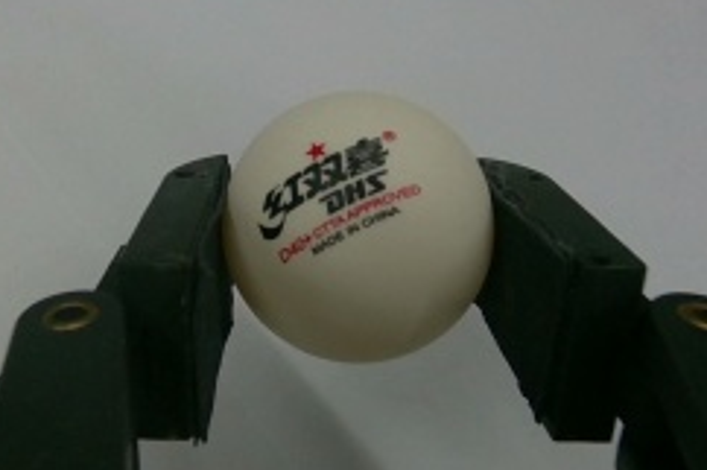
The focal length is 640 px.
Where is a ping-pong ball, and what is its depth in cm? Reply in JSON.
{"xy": [357, 220], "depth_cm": 6.9}
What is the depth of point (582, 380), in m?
0.071
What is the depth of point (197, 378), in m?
0.072
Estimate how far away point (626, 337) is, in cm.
7.0
